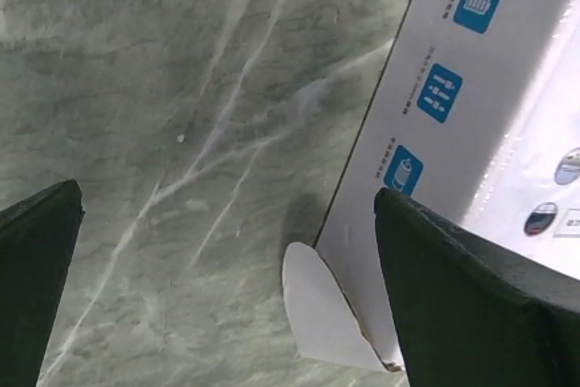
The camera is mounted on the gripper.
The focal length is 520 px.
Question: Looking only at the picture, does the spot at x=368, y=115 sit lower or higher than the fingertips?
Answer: higher

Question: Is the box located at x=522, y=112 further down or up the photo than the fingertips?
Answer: up

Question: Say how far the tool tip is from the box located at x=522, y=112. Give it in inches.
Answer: 3.3

